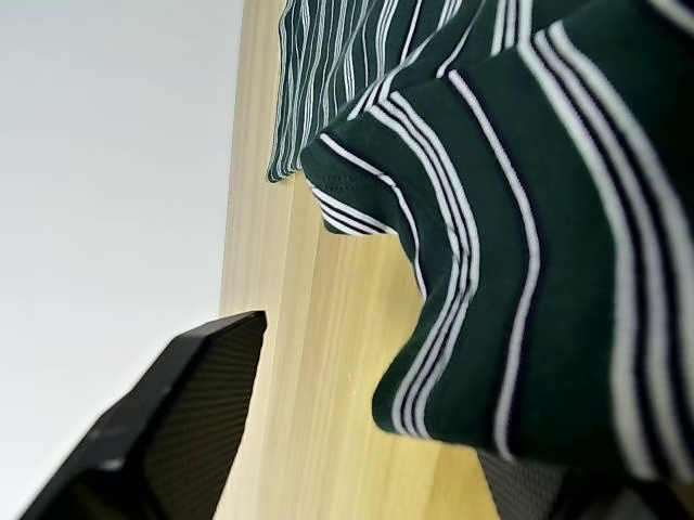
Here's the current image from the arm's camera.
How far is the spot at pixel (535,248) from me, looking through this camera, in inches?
about 2.8 inches
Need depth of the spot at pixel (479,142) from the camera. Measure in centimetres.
about 8.4 centimetres
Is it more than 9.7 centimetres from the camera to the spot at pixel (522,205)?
no
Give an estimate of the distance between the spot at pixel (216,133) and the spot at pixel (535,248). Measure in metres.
about 0.655 metres
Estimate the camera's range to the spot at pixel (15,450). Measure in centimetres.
about 56.3 centimetres
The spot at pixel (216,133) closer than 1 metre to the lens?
yes
